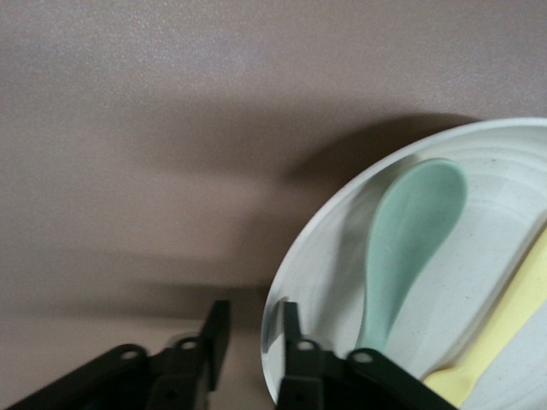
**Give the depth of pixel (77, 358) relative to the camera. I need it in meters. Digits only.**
0.172

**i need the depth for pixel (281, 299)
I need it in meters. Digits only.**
0.159

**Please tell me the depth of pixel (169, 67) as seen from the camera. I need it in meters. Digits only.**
0.131

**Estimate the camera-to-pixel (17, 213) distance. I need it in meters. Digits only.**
0.145

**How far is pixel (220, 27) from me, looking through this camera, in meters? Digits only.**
0.128

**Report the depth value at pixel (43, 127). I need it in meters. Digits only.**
0.134

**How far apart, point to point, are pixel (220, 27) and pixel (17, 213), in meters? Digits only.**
0.118

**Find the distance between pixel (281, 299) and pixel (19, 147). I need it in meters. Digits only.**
0.131

